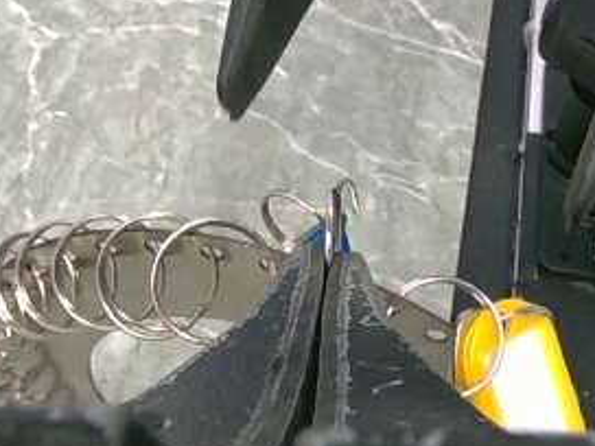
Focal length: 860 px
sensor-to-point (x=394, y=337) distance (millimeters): 103
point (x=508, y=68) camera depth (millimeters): 611
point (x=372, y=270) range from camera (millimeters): 500
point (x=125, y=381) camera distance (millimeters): 460
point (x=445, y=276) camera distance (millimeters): 495
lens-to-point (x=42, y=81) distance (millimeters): 613
